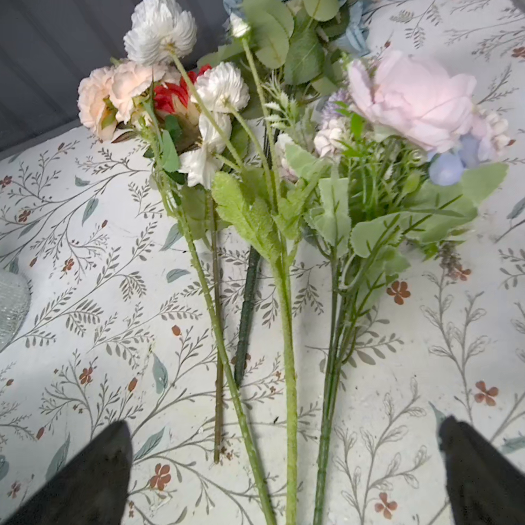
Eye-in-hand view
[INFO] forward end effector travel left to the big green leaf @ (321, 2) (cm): 28.8
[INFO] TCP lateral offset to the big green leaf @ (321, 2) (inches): 1.2 right
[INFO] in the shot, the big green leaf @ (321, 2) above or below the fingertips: above
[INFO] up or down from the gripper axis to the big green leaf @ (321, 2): up
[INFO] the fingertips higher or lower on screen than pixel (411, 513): higher
